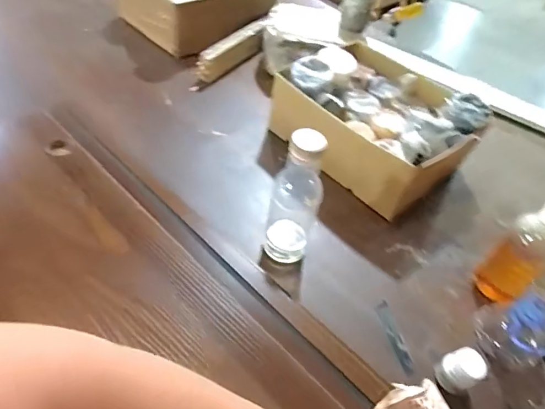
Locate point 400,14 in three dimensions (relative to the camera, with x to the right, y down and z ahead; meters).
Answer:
(0.580, -0.857, 1.853)

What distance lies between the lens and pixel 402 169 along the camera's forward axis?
2.031ft

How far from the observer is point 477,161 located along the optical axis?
88.0 centimetres

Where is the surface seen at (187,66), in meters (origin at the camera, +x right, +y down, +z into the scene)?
(-0.190, -0.305, 0.912)

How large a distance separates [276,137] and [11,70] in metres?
0.553

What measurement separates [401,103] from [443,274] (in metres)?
0.342

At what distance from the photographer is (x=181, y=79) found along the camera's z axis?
883 mm

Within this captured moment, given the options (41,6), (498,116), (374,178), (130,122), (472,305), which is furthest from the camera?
(41,6)

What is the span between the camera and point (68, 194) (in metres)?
0.514

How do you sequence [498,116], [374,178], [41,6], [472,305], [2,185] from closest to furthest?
[2,185] → [472,305] → [374,178] → [498,116] → [41,6]

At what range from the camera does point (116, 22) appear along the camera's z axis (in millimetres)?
1006

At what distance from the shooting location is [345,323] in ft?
1.828

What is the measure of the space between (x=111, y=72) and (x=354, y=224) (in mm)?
576

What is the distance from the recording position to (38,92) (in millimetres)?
820

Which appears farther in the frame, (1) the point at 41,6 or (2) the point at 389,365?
(1) the point at 41,6

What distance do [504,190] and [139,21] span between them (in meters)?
0.897

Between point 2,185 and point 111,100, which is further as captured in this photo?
point 111,100

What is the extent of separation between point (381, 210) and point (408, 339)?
0.215 metres

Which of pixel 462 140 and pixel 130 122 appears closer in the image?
pixel 462 140

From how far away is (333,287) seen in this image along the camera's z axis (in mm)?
591

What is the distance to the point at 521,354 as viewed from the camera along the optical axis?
53.5 centimetres

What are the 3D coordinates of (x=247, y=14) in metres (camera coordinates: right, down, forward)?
(-0.060, -0.450, 0.973)

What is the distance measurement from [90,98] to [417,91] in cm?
63.5
